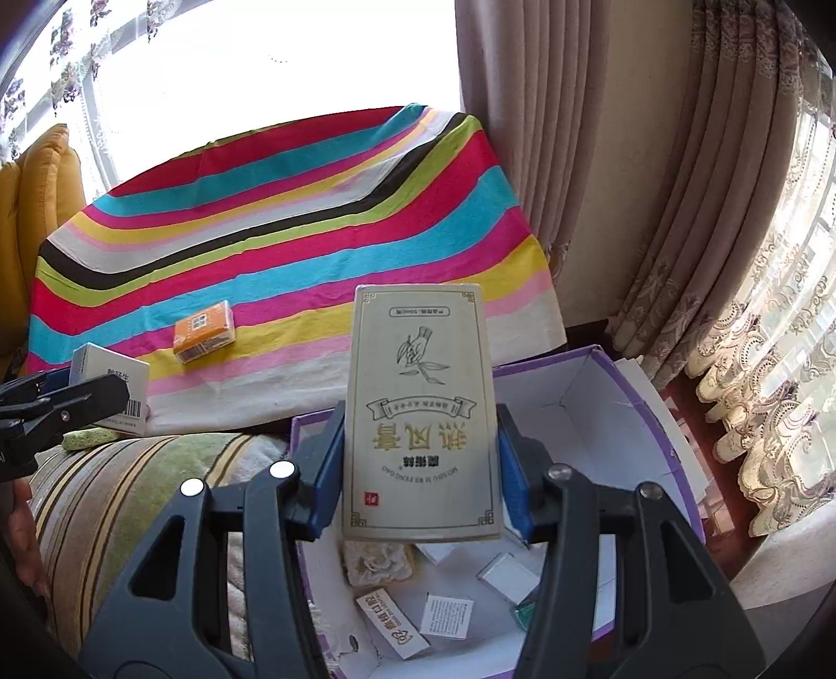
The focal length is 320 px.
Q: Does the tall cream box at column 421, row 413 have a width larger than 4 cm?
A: Yes.
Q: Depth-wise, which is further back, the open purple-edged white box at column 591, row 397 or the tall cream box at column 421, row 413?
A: open purple-edged white box
